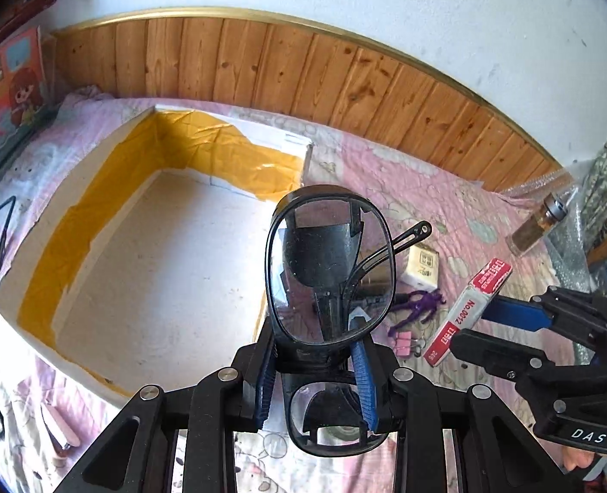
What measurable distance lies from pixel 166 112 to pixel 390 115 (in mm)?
467

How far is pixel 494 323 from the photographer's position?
1.195 feet

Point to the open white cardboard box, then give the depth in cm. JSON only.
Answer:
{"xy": [154, 272], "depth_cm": 27.6}

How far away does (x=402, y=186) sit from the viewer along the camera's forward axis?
1.661 feet

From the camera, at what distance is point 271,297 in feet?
0.33

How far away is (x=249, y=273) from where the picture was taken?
1.018 feet

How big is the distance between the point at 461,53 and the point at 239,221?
0.57m

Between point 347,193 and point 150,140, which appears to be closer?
point 347,193

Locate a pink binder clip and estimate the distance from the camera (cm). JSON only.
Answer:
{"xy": [403, 340], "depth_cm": 30.6}

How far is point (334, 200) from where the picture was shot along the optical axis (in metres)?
0.11

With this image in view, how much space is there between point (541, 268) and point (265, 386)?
0.81 meters

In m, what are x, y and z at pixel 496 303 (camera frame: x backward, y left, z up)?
(-0.132, -0.121, -0.035)

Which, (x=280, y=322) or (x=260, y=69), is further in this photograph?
(x=260, y=69)

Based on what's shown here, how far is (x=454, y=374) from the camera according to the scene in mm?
292

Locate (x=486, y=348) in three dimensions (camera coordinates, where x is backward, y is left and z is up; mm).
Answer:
(-103, -91, -50)

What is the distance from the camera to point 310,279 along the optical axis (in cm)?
10.3

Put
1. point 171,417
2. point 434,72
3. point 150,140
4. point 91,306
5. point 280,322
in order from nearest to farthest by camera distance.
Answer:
point 171,417 → point 280,322 → point 91,306 → point 150,140 → point 434,72

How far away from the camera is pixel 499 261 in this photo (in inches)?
4.55

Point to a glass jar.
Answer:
(537, 229)

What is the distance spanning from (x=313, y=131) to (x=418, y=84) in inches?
10.26
